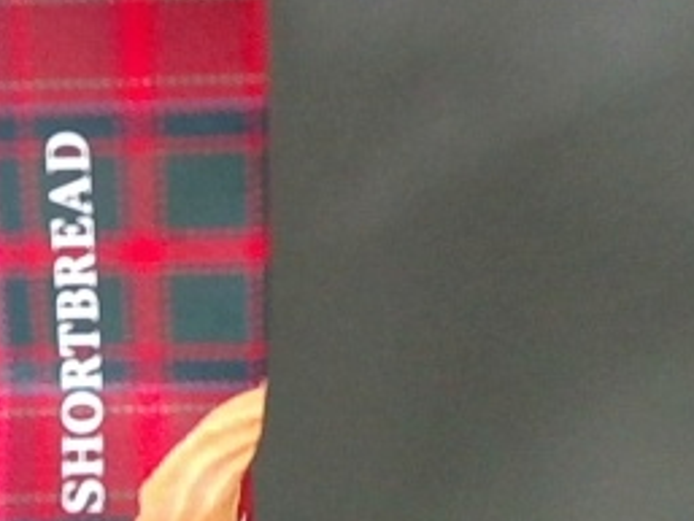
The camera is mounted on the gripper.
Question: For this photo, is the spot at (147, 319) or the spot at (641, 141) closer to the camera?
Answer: spot at (147, 319)

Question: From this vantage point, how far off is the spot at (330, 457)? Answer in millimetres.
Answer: 296

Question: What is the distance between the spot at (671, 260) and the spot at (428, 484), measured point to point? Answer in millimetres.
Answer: 89

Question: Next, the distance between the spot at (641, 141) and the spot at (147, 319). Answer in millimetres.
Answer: 212

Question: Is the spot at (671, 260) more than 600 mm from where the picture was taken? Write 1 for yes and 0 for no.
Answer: 0

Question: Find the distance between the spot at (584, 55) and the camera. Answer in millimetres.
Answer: 275

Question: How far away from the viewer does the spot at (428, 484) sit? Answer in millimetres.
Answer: 303

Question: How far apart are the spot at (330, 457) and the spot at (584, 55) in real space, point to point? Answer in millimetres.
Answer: 127

